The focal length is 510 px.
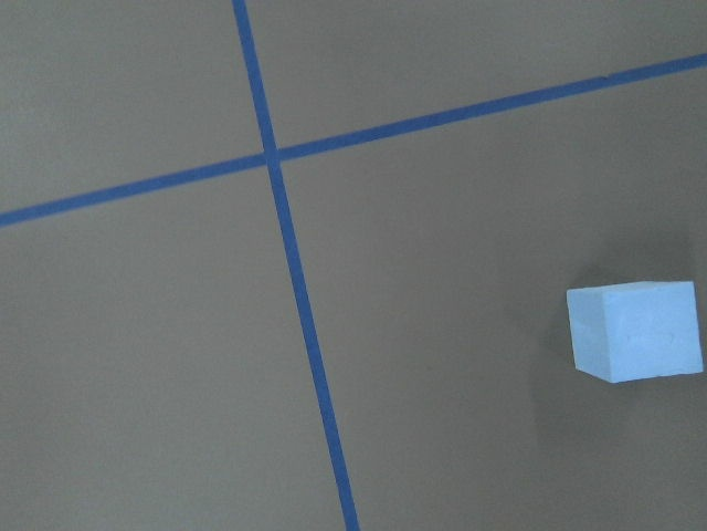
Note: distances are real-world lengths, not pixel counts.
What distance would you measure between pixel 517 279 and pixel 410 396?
0.122 meters

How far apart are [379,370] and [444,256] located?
0.101 meters

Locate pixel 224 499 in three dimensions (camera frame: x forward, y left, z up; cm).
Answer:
(38.9, 9.8, -17.6)

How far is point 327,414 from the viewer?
1.284 feet

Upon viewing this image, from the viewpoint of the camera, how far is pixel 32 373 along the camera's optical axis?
1.277 feet

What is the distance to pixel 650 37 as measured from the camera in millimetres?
399

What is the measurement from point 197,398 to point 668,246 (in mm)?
381

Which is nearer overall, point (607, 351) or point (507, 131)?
point (607, 351)

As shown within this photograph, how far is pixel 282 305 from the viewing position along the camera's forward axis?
39.3 cm

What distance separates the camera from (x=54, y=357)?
0.390 m

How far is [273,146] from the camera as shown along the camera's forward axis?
1.299 feet

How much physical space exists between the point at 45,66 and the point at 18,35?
33mm

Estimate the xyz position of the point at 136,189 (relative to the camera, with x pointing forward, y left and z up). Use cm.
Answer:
(39.3, 16.6, 6.0)

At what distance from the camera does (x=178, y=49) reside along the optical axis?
0.397m

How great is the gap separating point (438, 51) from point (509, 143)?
0.298 ft

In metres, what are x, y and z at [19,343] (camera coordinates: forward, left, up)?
(0.390, 0.255, -0.058)

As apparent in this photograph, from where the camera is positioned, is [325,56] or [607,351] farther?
[325,56]

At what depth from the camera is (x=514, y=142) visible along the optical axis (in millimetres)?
398

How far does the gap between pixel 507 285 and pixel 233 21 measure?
29.5 cm

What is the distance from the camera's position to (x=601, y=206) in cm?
39.7

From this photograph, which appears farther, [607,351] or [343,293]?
[343,293]
